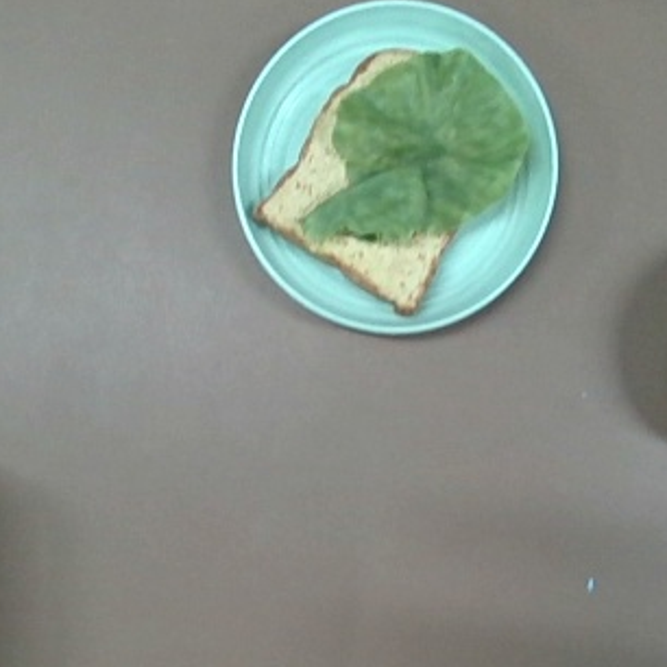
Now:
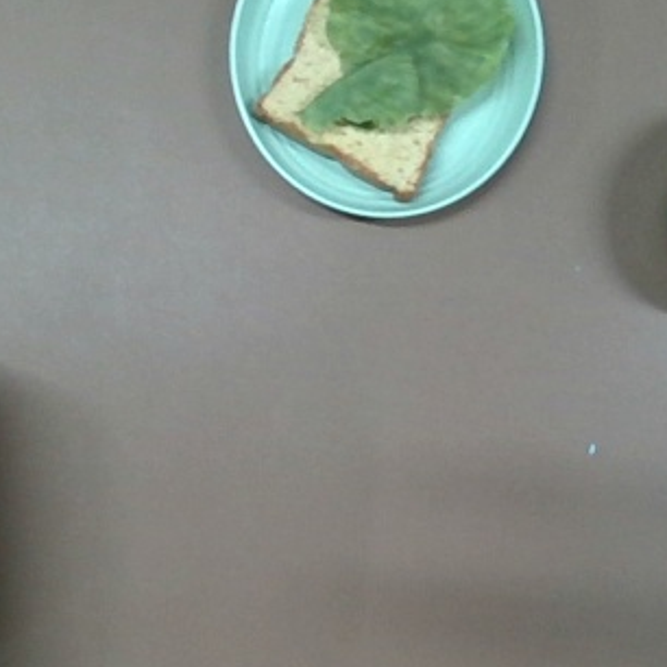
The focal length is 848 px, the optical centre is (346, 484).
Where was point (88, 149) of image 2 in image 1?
[81, 241]
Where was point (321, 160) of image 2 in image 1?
[322, 268]
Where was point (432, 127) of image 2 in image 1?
[438, 243]
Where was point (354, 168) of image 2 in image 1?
[355, 279]
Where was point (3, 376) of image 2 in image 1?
out of view
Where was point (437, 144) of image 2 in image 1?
[442, 260]
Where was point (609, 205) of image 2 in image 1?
[620, 333]
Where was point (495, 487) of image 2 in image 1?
[485, 619]
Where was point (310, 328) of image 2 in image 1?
[299, 439]
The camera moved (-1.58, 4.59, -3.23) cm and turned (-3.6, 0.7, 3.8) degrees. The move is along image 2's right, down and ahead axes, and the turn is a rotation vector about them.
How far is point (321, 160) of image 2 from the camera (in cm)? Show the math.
Same point in image 1: (322, 268)
Lens distortion: small
Without the rotation = (322, 268) rotated by (3.6, -0.7, -3.8) degrees = (295, 213)
Shift in y = 213 - 160 = 53 px
Pixels from centre = 213 - 484 = -271 px
Depth = (focal length * move down - pixels from centre * move ahead) / shift = (848 * 4.59 - (-271) * (-3.23)) / 53 = (3892.32 - 875.33) / 53 = 3016.99 / 53 = 56.9 cm
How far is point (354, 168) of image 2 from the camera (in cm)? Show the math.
Same point in image 1: (355, 279)
Lens distortion: small
Without the rotation = (355, 279) rotated by (3.6, -0.7, -3.8) degrees = (329, 222)
Shift in y = 222 - 168 = 54 px
Pixels from centre = 222 - 484 = -262 px
Depth = (focal length * move down - pixels from centre * move ahead) / shift = (848 * 4.59 - (-262) * (-3.23)) / 54 = (3892.32 - 846.26) / 54 = 3046.06 / 54 = 56.4 cm
